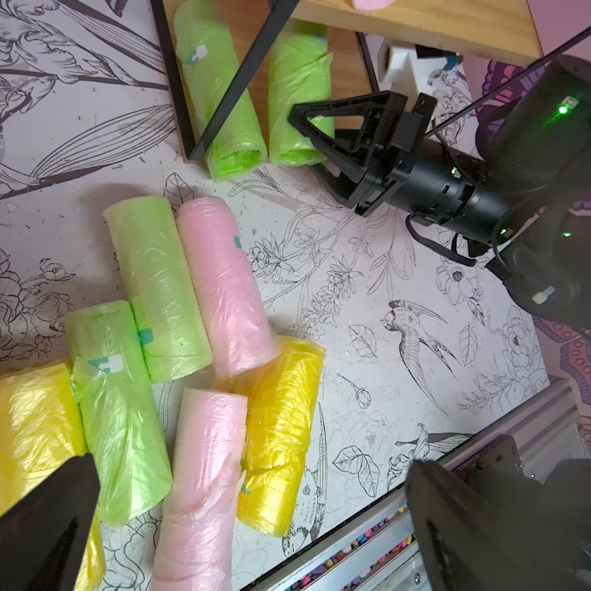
(1) Mirror the photo across its vertical centre line. From the yellow roll near (31, 421), which way is the green roll near (156, 276) now, right or left?
Solution: left
(2) To move the view from the yellow roll near (31, 421) over to the green roll near (156, 276), should the frame pan left or right?
Solution: right
(3) Scrolling through this picture from its upper end, which of the yellow roll near (31, 421) or the green roll near (156, 276) do you come across first?
Solution: the green roll
(4) Suppose the picture is drawn on a screen starting at its top row. Which shows up first, the yellow roll near (31, 421) or the green roll near (156, 276)?
Solution: the green roll
